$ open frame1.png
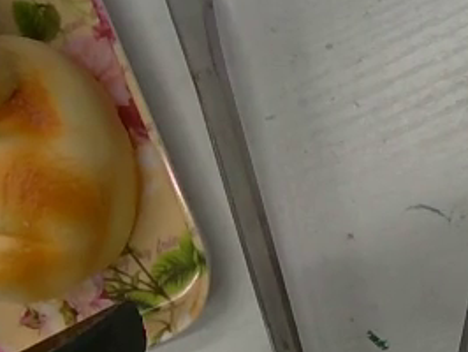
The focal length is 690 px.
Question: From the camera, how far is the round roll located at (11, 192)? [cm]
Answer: 20.4

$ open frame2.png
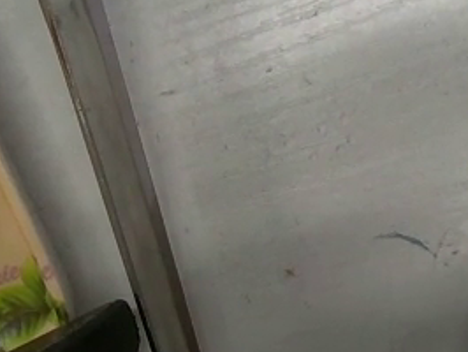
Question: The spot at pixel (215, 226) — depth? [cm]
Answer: 15.1

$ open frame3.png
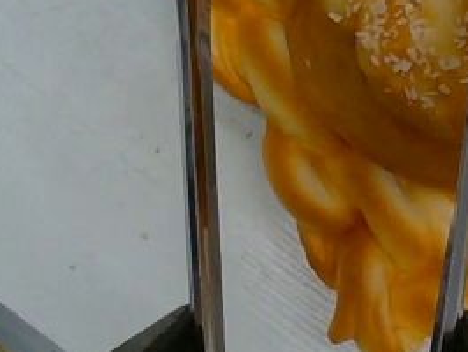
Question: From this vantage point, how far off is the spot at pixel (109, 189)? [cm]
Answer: 32.0

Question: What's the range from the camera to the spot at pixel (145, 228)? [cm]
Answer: 31.7

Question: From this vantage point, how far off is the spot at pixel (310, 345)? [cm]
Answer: 30.1

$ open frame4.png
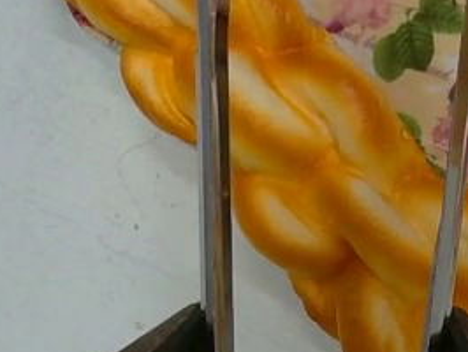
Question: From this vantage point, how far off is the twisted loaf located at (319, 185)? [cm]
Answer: 20.9

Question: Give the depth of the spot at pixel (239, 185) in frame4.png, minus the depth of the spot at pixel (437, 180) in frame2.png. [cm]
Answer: 8.3

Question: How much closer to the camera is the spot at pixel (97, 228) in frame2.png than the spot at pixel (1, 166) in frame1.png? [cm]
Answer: 4.8

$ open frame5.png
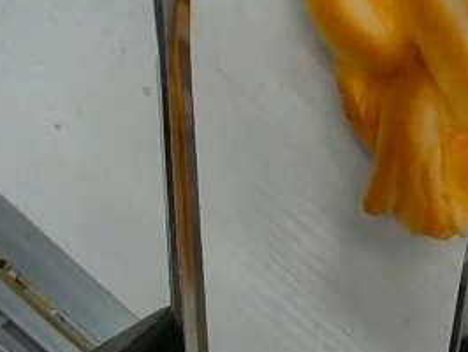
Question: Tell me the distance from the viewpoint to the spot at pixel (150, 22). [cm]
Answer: 26.7

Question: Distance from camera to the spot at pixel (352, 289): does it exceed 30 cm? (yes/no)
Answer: No.

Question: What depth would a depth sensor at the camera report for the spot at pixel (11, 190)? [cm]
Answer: 28.6

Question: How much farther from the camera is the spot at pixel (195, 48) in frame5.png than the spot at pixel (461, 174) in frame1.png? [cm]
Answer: 6.3

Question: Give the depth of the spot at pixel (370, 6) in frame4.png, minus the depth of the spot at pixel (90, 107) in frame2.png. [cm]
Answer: 9.1

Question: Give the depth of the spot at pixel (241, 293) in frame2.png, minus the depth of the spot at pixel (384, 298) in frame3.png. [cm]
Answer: -9.9

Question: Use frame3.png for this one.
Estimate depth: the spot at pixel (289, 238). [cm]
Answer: 30.0

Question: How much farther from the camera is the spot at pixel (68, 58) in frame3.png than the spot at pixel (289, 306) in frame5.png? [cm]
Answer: 6.5

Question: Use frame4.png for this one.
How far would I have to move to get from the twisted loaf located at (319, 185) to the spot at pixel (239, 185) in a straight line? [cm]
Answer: 2.7

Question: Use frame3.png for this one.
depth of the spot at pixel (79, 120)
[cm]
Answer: 32.1

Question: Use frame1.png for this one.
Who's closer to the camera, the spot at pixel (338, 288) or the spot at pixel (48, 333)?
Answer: spot at pixel (338, 288)

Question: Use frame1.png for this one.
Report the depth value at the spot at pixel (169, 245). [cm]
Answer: 23.9

